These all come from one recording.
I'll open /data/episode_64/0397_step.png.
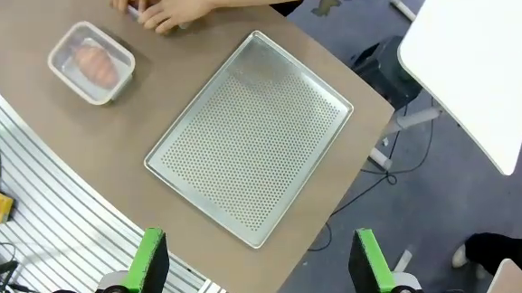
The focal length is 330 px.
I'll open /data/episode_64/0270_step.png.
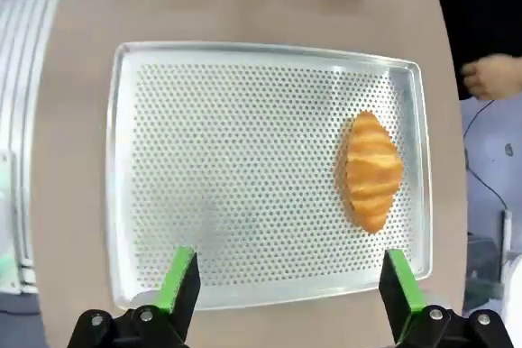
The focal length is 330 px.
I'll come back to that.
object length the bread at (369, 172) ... 14.1 cm
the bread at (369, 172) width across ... 6.6 cm
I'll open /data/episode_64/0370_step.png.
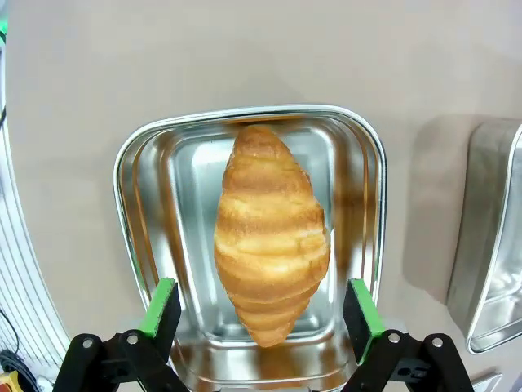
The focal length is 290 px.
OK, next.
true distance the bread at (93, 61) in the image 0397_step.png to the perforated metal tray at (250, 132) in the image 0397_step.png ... 38.8 cm
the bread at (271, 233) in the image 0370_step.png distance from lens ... 14.7 cm
